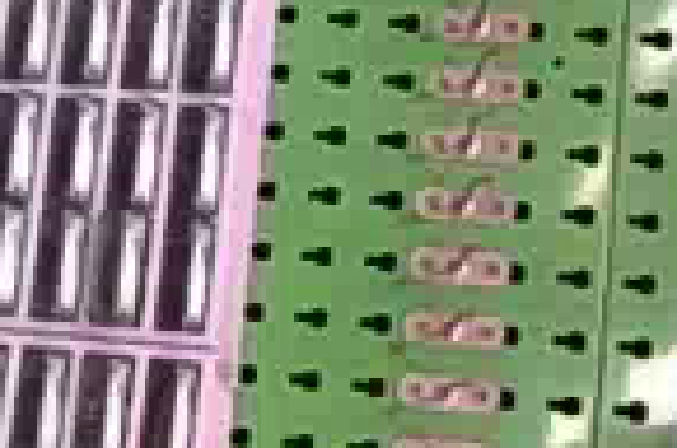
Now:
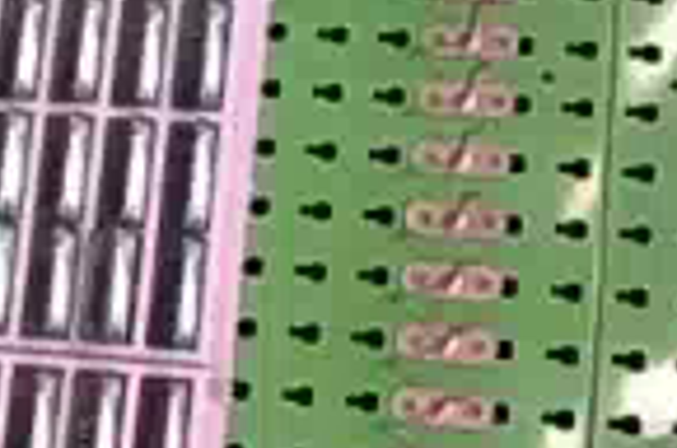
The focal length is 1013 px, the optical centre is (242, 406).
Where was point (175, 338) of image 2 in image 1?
[183, 320]
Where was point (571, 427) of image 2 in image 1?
[577, 413]
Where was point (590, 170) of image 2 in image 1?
[599, 156]
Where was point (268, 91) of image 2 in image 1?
[277, 75]
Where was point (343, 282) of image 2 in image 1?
[350, 267]
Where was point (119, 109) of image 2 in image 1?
[128, 92]
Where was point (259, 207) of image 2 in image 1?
[267, 191]
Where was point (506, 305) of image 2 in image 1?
[513, 291]
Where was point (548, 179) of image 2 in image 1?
[557, 165]
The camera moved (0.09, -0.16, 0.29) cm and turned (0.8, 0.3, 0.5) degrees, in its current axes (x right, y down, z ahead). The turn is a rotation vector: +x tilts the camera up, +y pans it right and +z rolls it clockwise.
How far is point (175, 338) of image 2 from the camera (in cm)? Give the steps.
Same point in image 1: (183, 320)
Lens distortion: small
With the camera's turn undone = (183, 320) rotated by (-0.8, -0.3, -0.5) degrees = (177, 335)
Shift in y = 335 - 338 = -3 px, too small to triangulate
Estimated depth: about 64.2 cm
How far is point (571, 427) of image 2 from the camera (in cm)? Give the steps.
Same point in image 1: (577, 413)
Lens distortion: small
With the camera's turn undone = (577, 413) rotated by (-0.8, -0.3, -0.5) degrees = (571, 424)
Shift in y = 424 - 427 = -3 px, too small to triangulate
Estimated depth: about 73.6 cm
